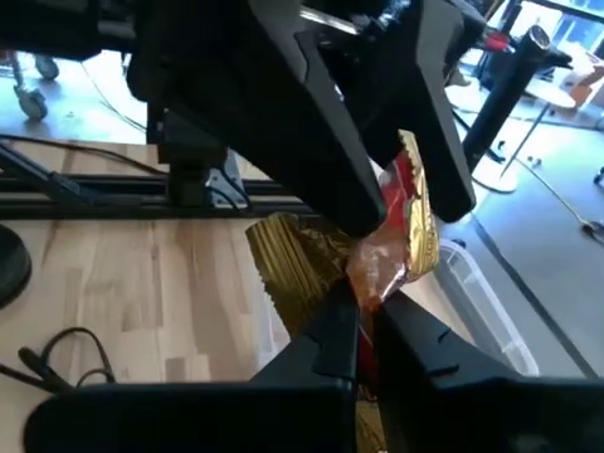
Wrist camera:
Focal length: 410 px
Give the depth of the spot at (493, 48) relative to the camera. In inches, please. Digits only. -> 92.4
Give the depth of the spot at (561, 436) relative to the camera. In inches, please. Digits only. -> 1.3
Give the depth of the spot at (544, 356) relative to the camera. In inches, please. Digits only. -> 66.9
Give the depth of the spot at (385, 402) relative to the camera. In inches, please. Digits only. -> 3.2
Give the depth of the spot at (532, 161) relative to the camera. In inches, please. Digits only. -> 123.9
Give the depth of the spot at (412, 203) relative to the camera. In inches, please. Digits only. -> 3.9
